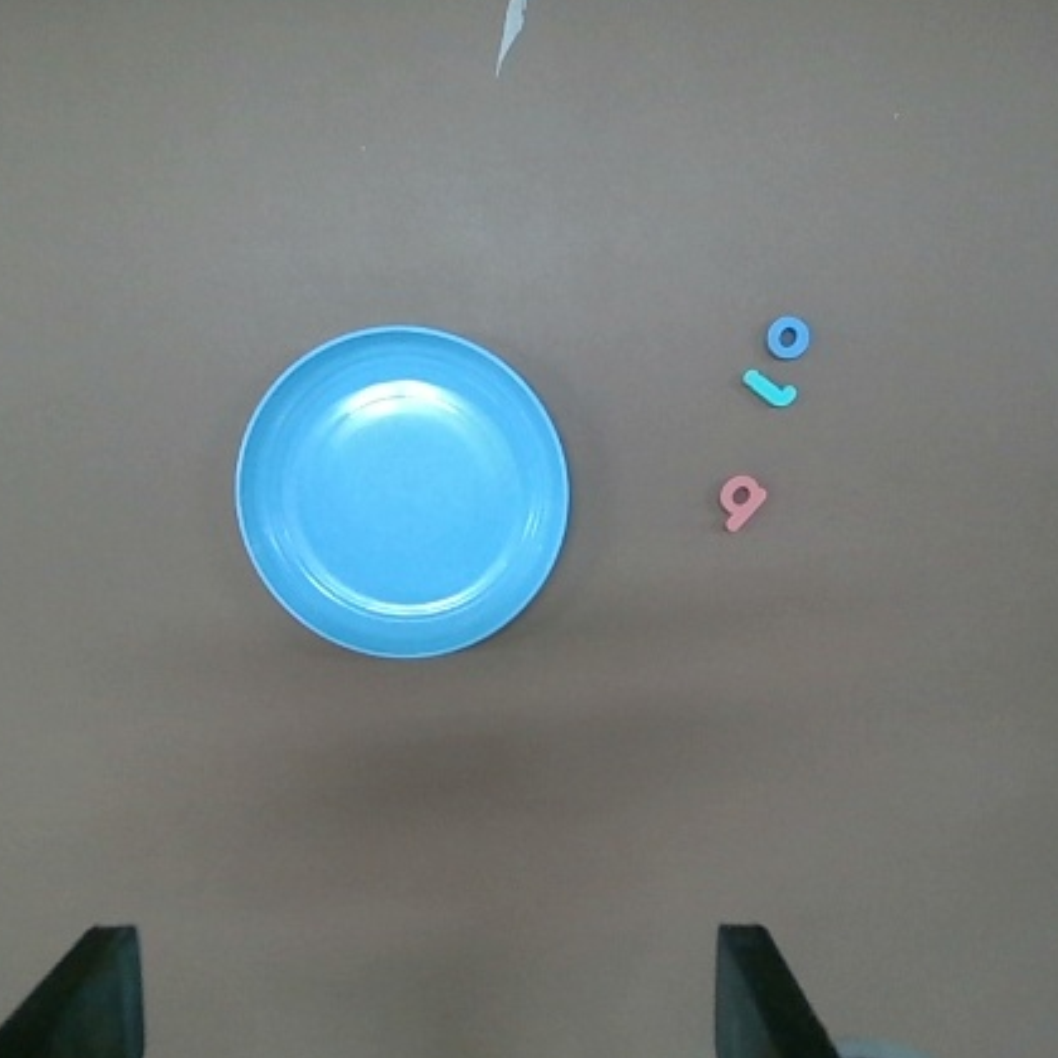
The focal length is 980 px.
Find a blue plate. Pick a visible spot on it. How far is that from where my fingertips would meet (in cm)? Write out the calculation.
Where the fingertips would meet: pixel (432, 946), depth ≈ 16.4 cm
Blue plate: pixel (399, 477), depth ≈ 59.8 cm
Ahead = object depth − fingertip depth = 59.8 − 16.4 = 43.4 cm
Right of the fingertips ≈ -4.8 cm
Down from the fingertips ≈ -12.4 cm
Total distance = √(ahead² + right² + down²) = √(43.4² + (-4.8)² + (-12.4)²) = 45.4 cm
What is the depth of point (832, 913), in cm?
65.3
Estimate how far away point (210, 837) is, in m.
0.643
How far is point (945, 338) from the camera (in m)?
0.587
